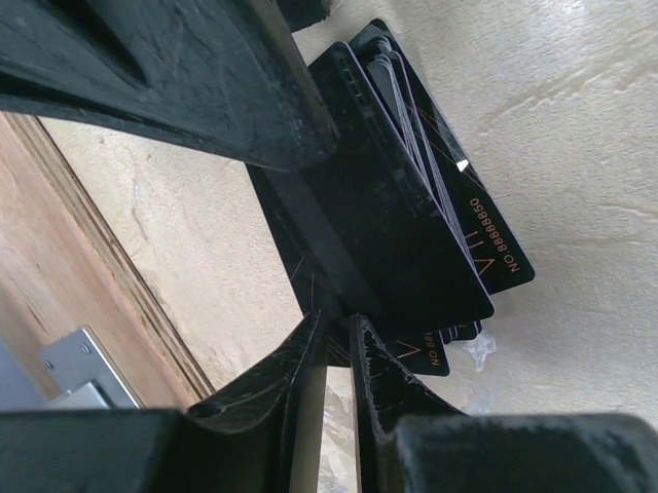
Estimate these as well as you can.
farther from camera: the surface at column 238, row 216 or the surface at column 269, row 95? surface at column 238, row 216
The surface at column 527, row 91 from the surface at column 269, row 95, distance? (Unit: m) 0.066
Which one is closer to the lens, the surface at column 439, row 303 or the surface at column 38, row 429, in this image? surface at column 38, row 429
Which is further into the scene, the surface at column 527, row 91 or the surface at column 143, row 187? surface at column 143, row 187
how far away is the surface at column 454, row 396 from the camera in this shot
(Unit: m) 0.158
